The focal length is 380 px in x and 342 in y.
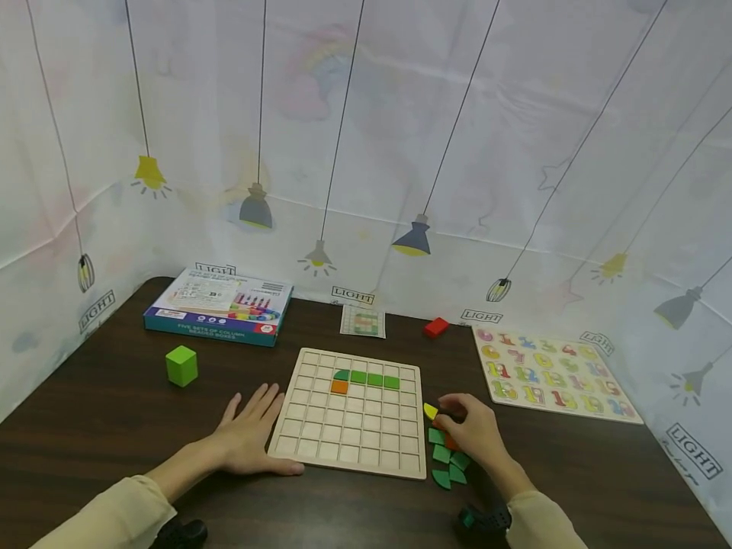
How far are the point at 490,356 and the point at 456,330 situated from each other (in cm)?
9.6

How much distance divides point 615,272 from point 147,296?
92.7 centimetres

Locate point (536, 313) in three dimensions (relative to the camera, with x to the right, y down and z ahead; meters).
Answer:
(0.369, 0.094, 0.797)

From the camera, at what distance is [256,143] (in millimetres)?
635

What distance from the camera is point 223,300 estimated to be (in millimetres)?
747

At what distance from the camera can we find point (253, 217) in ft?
2.398

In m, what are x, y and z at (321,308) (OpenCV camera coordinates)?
(-0.098, 0.084, 0.836)

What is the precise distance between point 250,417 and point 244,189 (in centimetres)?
42.9

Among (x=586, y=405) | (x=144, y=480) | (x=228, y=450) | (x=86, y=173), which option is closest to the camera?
(x=144, y=480)

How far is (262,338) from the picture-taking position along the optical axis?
684 mm

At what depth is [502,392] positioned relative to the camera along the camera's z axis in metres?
0.678

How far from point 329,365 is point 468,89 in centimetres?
54.1

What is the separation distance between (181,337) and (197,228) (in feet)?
0.787

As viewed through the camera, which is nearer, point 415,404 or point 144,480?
point 144,480

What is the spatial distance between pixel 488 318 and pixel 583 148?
0.415 m

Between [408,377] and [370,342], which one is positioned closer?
[408,377]

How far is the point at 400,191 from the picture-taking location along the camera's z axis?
0.645m

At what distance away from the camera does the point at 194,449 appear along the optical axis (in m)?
0.440

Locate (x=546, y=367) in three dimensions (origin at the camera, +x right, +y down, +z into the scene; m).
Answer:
(0.371, 0.213, 0.754)

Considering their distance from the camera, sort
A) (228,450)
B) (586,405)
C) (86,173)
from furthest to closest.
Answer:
(586,405) > (86,173) > (228,450)

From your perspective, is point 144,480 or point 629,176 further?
point 629,176

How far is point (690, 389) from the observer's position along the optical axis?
0.607 meters

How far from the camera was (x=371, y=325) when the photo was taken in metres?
0.792
